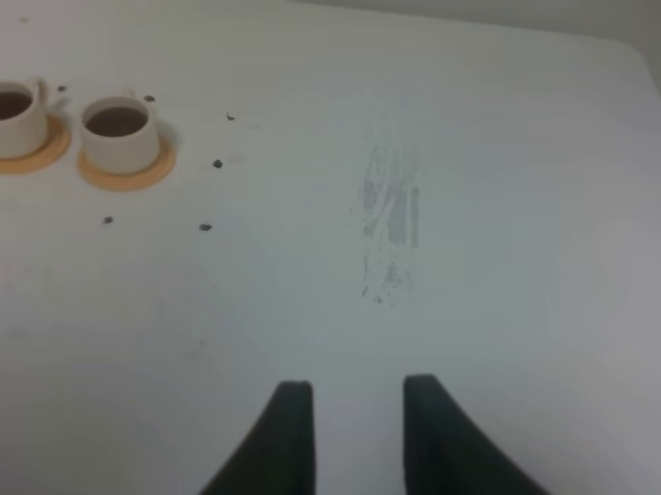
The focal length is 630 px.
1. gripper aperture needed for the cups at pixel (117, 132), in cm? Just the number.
5.4
